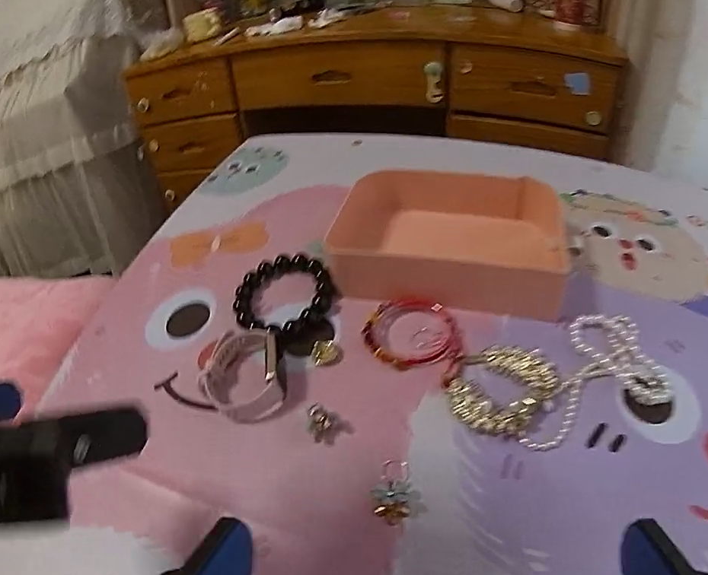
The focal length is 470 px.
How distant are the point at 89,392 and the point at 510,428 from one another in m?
0.325

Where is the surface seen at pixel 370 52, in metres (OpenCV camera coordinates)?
(0.013, -0.492, 0.885)

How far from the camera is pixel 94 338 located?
38.3 cm

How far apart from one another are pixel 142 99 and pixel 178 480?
3.734 feet

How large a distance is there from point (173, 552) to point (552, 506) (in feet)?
0.744

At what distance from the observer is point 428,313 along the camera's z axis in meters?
0.343

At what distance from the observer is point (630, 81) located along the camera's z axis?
2.406 feet

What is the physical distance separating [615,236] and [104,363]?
1.558ft

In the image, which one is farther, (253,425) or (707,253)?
(707,253)

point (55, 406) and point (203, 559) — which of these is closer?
point (203, 559)

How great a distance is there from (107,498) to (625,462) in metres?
0.341

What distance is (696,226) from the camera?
1.323 ft

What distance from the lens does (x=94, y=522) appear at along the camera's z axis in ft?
0.825

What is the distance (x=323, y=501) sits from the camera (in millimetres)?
245

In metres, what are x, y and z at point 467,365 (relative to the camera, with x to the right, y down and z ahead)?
(0.076, 0.052, 0.302)

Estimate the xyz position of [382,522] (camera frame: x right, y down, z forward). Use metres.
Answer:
(0.013, 0.127, 0.231)

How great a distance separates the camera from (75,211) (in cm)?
130.8

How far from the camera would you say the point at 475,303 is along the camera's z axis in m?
0.334

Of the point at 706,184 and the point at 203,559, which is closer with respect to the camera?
the point at 203,559

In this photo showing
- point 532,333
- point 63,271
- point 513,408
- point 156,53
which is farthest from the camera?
point 63,271

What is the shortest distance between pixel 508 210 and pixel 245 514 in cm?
33.6

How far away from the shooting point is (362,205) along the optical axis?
41.3cm

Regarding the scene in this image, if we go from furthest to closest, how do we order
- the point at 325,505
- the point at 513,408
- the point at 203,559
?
the point at 513,408 > the point at 325,505 > the point at 203,559
